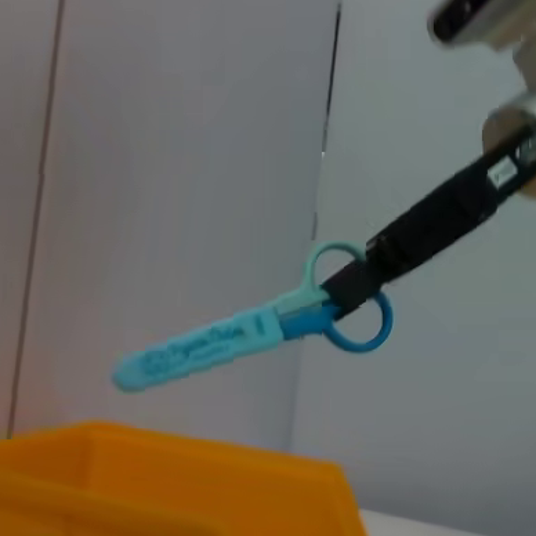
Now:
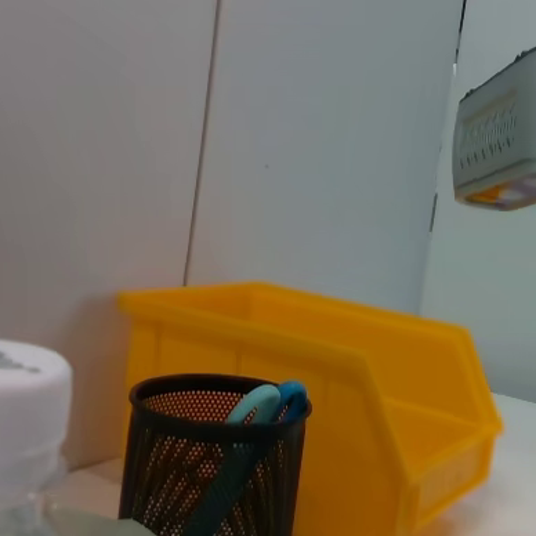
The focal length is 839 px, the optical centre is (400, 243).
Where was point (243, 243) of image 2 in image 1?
[84, 375]
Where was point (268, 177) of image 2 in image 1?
[114, 298]
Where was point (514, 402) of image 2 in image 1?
[397, 521]
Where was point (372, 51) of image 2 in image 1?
[232, 154]
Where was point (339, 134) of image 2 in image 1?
[196, 244]
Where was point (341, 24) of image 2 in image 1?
[197, 127]
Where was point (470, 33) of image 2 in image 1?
[337, 131]
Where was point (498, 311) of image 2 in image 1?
[376, 420]
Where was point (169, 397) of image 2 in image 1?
out of view
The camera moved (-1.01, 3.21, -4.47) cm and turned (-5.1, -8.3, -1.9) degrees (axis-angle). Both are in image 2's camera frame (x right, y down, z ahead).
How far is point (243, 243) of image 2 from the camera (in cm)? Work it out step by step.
Same point in image 1: (84, 375)
Lens distortion: small
Without the rotation = (84, 375) rotated by (5.1, 8.3, 1.9) degrees = (216, 287)
Shift in y = 287 - 243 = 44 px
Pixels from centre = 287 - 243 = 44 px
Depth = (focal length * move down - pixels from centre * move ahead) / shift = (839 * 3.21 - 44 * (-4.47)) / 44 = (2693.19 - (-196.68)) / 44 = 2889.87 / 44 = 65.7 cm
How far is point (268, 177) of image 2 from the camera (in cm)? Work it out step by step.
Same point in image 1: (114, 298)
Lens distortion: small
Without the rotation = (114, 298) rotated by (5.1, 8.3, 1.9) degrees = (244, 215)
Shift in y = 215 - 177 = 38 px
Pixels from centre = 215 - 243 = -28 px
Depth = (focal length * move down - pixels from centre * move ahead) / shift = (839 * 3.21 - (-28) * (-4.47)) / 38 = (2693.19 - 125.16) / 38 = 2568.03 / 38 = 67.6 cm
